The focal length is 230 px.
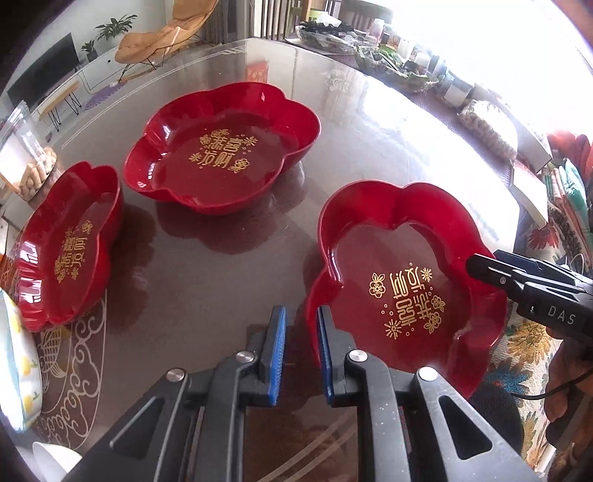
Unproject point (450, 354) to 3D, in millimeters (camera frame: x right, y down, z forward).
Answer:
(124, 81, 144)

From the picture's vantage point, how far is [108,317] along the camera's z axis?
5.39 inches

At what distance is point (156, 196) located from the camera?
0.480 feet

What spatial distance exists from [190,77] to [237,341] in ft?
1.393

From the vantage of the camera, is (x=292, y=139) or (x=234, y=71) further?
(x=234, y=71)

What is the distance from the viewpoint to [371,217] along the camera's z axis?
17.8 cm

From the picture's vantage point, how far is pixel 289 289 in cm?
16.5

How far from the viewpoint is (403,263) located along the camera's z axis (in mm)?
171

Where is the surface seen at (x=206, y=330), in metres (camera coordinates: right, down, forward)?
(-0.067, 0.054, 0.147)

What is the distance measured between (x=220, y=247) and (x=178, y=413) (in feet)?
0.443

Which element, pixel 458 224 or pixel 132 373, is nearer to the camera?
pixel 132 373

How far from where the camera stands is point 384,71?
397 millimetres

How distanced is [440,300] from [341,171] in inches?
5.95

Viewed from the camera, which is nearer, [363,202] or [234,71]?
[363,202]

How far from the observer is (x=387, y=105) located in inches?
10.96

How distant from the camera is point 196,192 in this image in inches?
7.05

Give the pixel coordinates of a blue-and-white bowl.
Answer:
(19, 367)

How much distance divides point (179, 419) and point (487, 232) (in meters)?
0.323
